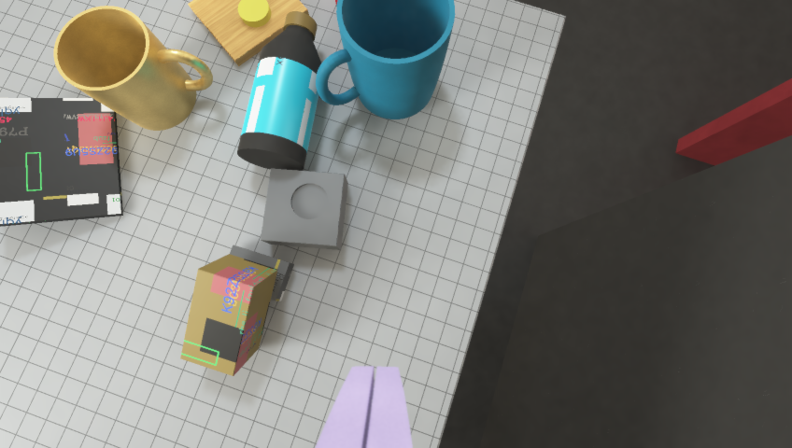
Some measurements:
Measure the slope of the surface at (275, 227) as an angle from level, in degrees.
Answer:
0
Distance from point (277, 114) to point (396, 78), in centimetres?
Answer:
10.5
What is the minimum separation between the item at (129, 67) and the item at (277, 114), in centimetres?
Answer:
3.9
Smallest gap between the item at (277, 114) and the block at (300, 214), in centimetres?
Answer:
0.4
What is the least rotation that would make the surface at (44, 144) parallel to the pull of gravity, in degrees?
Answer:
71
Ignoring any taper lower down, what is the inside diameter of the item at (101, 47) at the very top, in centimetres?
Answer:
7.0
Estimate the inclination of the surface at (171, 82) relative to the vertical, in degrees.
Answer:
2
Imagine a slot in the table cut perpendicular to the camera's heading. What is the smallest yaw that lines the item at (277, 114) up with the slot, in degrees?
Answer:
81
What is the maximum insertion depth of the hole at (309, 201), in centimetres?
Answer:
0.3
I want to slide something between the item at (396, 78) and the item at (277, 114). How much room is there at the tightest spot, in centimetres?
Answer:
1.0
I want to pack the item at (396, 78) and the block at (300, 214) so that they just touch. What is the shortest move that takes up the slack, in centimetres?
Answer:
6.3
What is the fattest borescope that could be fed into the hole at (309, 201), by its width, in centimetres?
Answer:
3.3
